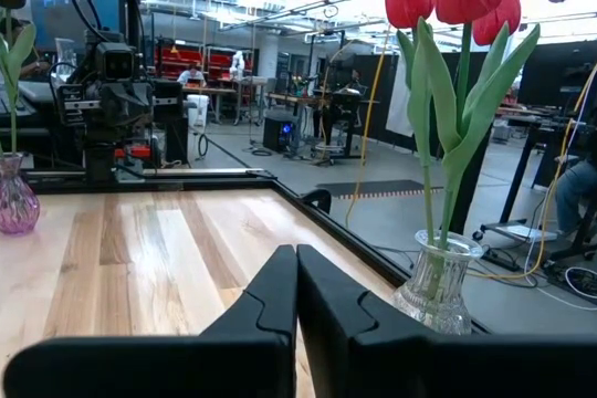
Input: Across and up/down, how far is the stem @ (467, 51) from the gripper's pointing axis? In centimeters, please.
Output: 10.3 centimetres right and 6.5 centimetres up
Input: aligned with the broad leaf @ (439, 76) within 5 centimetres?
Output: no
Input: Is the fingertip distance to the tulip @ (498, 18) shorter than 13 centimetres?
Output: no
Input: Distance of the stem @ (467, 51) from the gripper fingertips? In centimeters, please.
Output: 17.0 centimetres
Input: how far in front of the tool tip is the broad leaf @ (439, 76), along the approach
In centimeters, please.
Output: 12.5 centimetres
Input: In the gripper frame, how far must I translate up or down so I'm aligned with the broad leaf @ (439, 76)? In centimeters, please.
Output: 5.1 centimetres up
